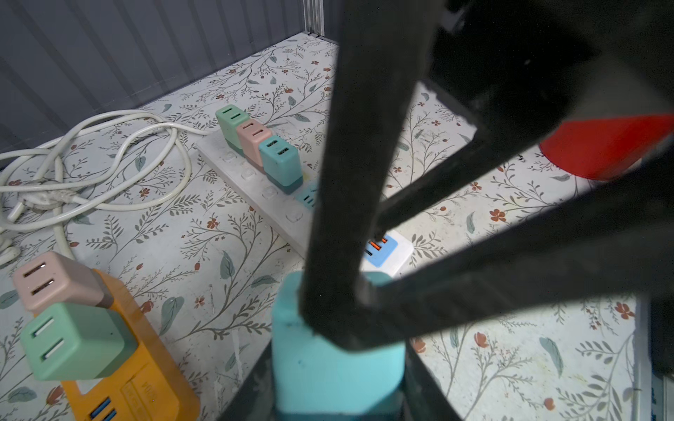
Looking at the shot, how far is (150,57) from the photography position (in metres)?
0.436

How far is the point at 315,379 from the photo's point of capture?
69mm

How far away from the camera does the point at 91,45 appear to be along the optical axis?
37.4cm

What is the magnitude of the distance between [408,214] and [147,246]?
297 millimetres

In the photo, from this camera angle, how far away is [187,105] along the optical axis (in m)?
0.426

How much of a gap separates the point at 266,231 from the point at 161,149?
23.0cm

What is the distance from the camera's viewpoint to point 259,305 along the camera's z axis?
0.229 metres

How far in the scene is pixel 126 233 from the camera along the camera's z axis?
0.275 m

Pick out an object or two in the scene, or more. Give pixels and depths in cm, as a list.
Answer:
- plug (335, 368): 6.8 cm

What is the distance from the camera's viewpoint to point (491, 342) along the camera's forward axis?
21.0cm

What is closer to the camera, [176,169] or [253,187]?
[253,187]

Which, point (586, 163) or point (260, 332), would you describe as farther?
point (586, 163)

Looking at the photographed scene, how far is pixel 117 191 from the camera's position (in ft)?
0.969

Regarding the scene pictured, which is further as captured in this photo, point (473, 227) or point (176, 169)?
point (176, 169)

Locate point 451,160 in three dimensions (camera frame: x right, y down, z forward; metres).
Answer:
(0.044, -0.018, 0.092)

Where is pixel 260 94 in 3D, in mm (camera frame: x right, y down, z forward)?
(-145, -204, 446)

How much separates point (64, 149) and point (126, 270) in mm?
258

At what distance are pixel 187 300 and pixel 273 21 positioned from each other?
2.069 ft
